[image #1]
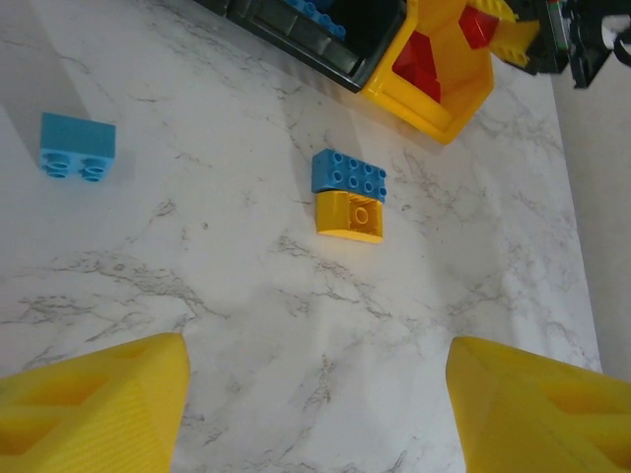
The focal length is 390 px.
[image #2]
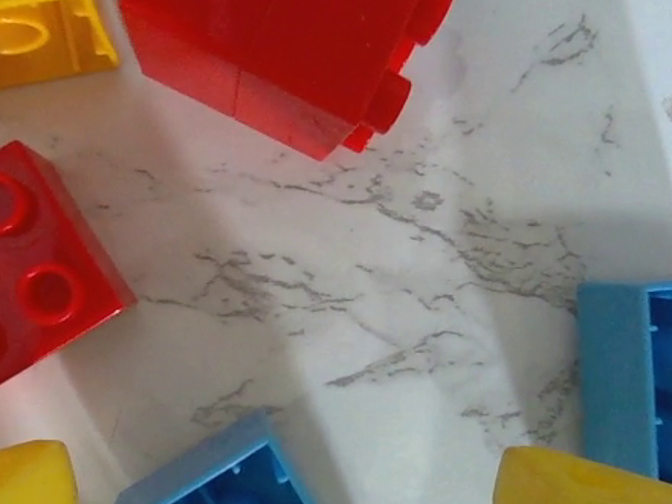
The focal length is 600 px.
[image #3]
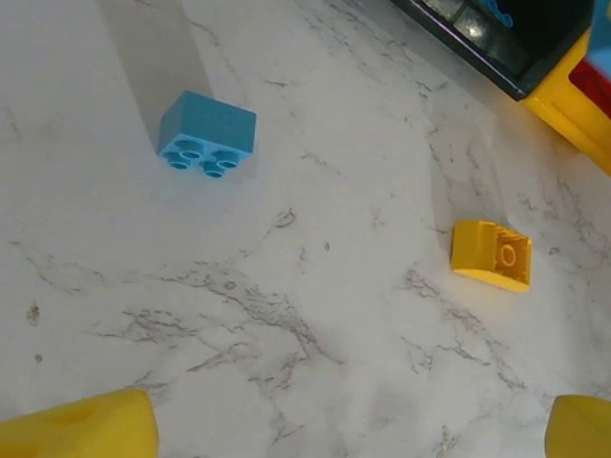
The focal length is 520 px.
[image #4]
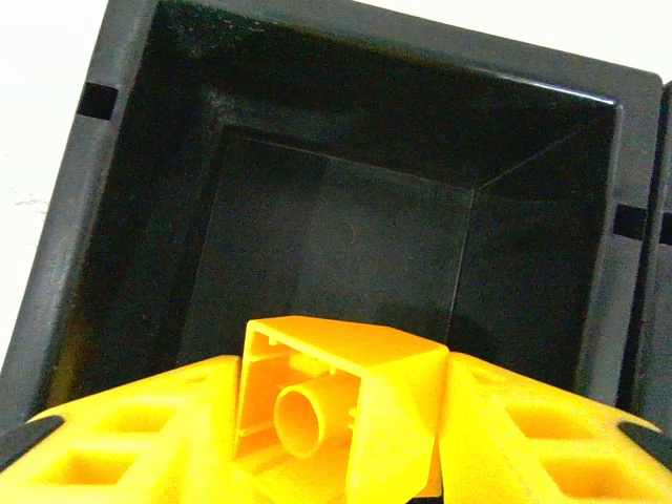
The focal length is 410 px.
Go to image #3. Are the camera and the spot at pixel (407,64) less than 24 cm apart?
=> no
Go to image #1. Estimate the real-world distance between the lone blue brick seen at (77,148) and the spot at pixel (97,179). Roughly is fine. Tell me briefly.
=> Roughly 3 cm in a straight line.
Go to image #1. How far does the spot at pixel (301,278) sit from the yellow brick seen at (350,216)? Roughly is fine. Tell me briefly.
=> Around 6 cm, point to point.
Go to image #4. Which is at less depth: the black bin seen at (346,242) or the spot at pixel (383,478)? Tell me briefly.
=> The spot at pixel (383,478) is in front.
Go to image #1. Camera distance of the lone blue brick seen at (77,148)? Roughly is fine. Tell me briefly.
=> Roughly 19 cm.
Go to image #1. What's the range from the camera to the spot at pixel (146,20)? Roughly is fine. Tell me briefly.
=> The depth is 25 cm.
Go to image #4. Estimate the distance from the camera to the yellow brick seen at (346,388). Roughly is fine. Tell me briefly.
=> The depth is 9 cm.
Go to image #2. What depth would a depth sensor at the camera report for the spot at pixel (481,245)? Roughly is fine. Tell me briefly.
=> Around 13 cm.
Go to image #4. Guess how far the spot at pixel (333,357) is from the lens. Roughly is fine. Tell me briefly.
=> Its depth is about 8 cm.
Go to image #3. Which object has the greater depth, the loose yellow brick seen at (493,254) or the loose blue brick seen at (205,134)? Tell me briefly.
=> The loose yellow brick is further away.
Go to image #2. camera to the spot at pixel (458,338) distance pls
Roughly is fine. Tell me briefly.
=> It's roughly 12 cm from the lens.
